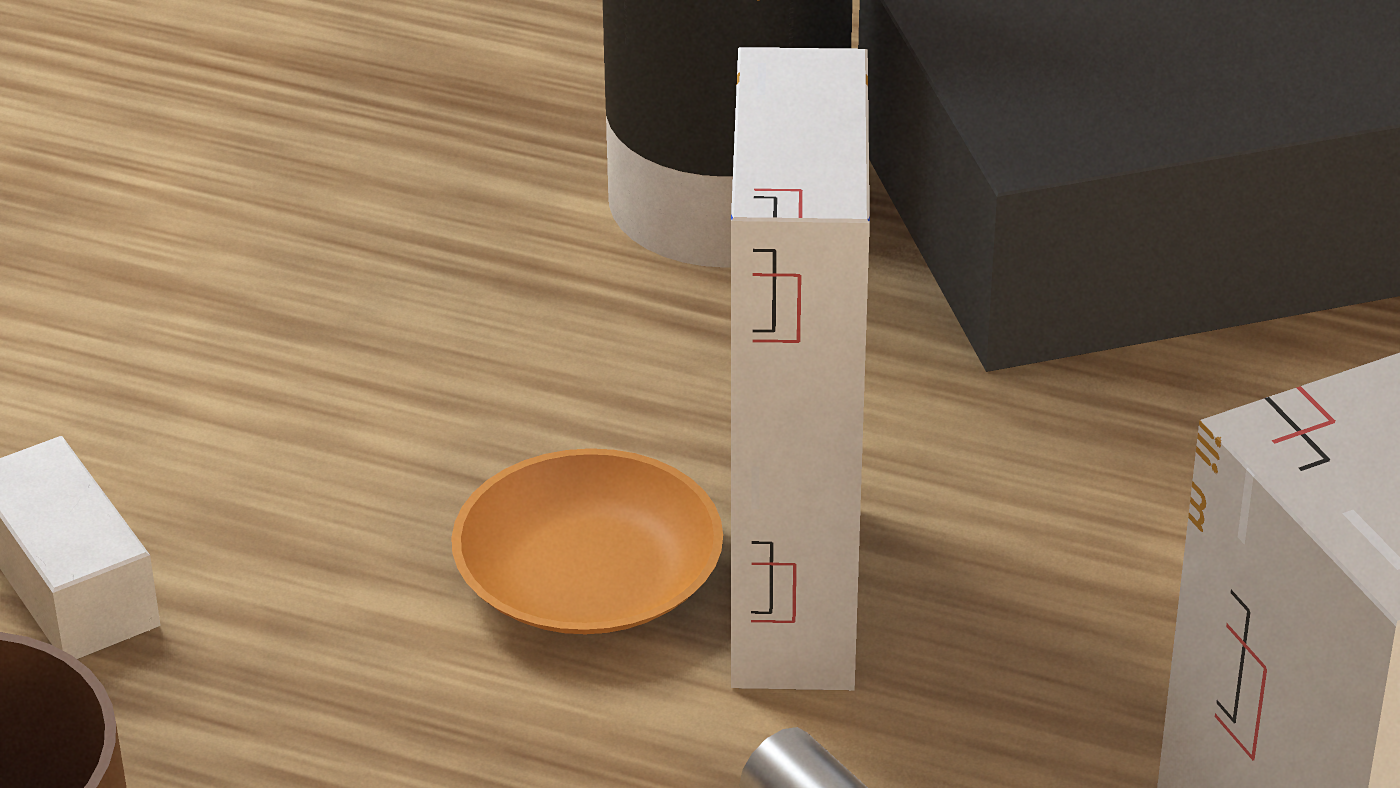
Question: Give me the range from the camera to the block at column 72, row 552. Roughly is fine. Reply in plain English.
Answer: It's about 1.04 m away.

Question: How much distance separates the camera from pixel column 1318, row 468? Roughly is fine. Reply in plain English.
Answer: 0.84 m or so.

Question: Estimate the camera's range to pixel column 1167, row 712. Roughly is fine. Reply in plain English.
Answer: About 0.92 m from the camera.

Question: Give me the depth of pixel column 943, row 537. Roughly is fine. Reply in plain English.
Answer: Depth: 1.09 m.

Question: Tell me how far into the scene pixel column 727, row 772 sits, measured from the camera. Roughly is fine. Reply in plain English.
Answer: Roughly 1.01 m.

Question: Work out how much farther pixel column 666, row 87 lies from the camera than the box at column 798, row 364 does. Roughly is fine. Reply in plain English.
Answer: Pixel column 666, row 87 is farther by 0.21 m.

